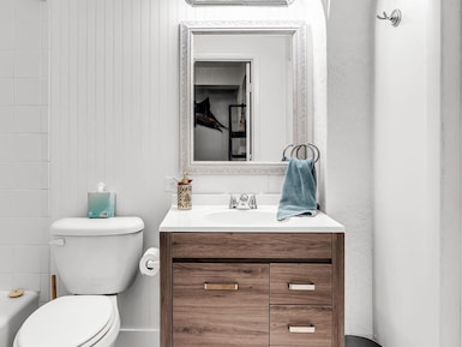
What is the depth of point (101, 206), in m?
2.193
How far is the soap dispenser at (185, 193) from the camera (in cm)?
211.7
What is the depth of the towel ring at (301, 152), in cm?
220.1
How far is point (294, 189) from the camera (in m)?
2.004
